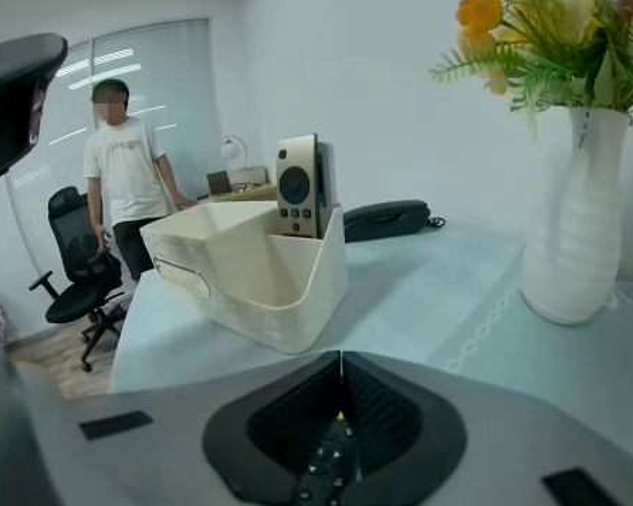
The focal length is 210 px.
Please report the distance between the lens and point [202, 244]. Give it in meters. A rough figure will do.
0.17 m

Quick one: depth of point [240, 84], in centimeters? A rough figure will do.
155 cm

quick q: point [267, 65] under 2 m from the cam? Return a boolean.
true

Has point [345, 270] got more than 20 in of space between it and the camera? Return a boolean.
false

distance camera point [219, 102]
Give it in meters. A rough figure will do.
1.57 m

